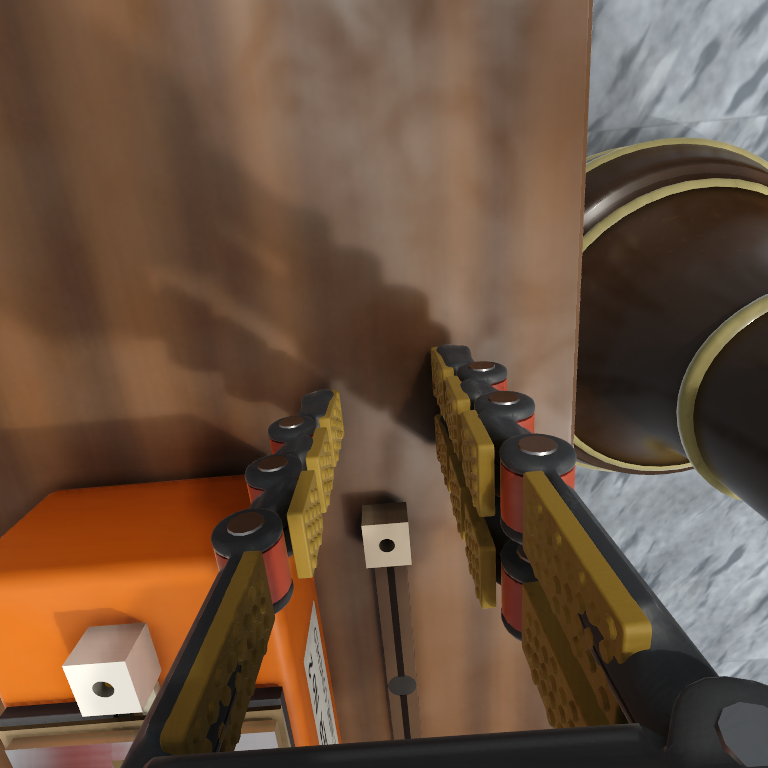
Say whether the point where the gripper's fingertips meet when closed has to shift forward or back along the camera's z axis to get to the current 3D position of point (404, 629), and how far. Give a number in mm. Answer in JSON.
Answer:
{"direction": "forward", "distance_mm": 57}

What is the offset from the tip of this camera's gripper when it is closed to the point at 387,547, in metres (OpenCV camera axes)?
(0.000, 0.049, 0.034)

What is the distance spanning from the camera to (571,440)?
0.20 metres

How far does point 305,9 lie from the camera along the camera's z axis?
0.490 ft

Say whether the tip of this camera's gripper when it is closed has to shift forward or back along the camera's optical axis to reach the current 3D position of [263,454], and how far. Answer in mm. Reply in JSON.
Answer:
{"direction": "forward", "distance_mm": 31}

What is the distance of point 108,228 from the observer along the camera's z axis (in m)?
0.17

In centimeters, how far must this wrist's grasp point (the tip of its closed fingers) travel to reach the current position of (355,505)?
5.4

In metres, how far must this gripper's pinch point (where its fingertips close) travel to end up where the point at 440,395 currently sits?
0.02

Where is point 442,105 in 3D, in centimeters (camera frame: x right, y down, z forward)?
(1.8, -8.7, 15.8)

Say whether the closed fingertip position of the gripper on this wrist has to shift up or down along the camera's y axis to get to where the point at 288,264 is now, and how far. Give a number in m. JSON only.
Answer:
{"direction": "up", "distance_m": 0.057}

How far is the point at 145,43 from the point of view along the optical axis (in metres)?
0.15

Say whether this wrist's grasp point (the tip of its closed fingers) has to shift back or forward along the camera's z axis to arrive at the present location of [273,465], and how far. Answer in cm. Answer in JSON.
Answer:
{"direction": "back", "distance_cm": 3.7}

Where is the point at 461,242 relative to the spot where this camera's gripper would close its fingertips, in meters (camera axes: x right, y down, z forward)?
(0.025, -0.064, 0.005)

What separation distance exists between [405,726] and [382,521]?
0.407 feet

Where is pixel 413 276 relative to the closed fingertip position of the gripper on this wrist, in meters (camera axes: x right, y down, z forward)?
(0.009, -0.053, 0.008)

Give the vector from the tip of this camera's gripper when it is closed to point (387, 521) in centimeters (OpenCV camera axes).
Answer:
(0.0, 3.7, 2.8)

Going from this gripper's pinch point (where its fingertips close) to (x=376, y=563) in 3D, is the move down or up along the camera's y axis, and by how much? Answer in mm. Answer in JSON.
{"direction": "down", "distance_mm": 55}

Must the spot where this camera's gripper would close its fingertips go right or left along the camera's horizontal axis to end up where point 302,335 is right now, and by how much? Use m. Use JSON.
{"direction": "left", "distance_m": 0.031}
